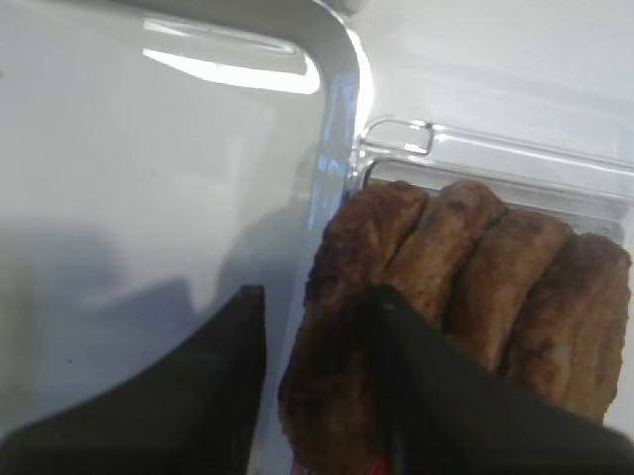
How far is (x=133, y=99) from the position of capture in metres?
0.174

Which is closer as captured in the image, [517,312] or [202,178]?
[517,312]

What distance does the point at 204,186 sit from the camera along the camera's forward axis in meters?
0.180

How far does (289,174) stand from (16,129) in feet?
0.315

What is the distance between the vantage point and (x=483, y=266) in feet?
0.440

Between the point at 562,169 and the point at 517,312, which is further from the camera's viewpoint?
the point at 562,169

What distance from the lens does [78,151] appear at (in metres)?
0.173

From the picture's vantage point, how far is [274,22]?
17.3 cm

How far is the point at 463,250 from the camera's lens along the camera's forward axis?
0.134 metres

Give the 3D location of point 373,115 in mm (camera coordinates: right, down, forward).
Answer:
(21, -41, 186)

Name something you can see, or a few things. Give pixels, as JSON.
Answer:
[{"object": "clear box", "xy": [475, 147]}]

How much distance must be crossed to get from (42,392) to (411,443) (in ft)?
0.517

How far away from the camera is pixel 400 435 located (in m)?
0.086

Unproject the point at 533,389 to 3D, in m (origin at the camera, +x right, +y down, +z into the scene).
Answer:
(0.058, 0.045, 0.132)

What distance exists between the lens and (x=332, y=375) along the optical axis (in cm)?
11.4

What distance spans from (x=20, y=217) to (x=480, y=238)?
0.156 metres

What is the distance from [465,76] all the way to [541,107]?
0.034m

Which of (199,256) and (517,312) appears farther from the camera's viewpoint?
(199,256)
